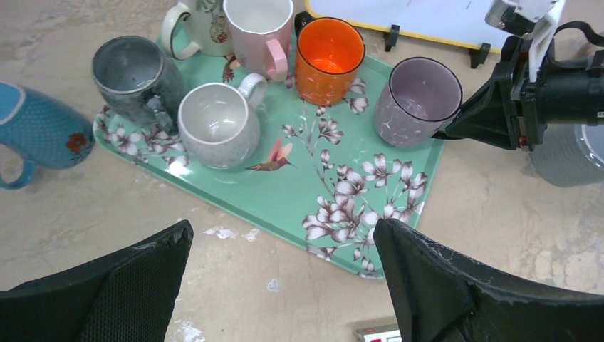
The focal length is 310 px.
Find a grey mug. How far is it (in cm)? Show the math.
Position in the image: (137, 76)
Edge pixels: (117, 112), (168, 57)
Span in the image = sqrt((168 - 117)^2 + (112 - 57)^2) = 75 px
True span ≈ 8.9 cm
Distance = focal length * true span / span in the image = 310 * 8.9 / 75 = 36.8 cm
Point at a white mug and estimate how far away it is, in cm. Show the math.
Position in the image: (219, 122)
Edge pixels: (212, 166), (225, 84)
Span in the image = sqrt((225 - 212)^2 + (166 - 84)^2) = 83 px
True span ≈ 9.8 cm
Distance = focal length * true span / span in the image = 310 * 9.8 / 83 = 36.6 cm
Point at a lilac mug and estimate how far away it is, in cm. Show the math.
Position in the image: (418, 105)
Edge pixels: (398, 146), (439, 62)
Span in the image = sqrt((439 - 398)^2 + (146 - 62)^2) = 93 px
True span ≈ 11.4 cm
Distance = focal length * true span / span in the image = 310 * 11.4 / 93 = 38.0 cm
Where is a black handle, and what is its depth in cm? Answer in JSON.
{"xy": [303, 18], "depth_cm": 41.4}
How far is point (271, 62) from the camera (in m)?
0.39
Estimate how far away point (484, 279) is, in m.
0.08
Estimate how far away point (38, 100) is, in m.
0.33
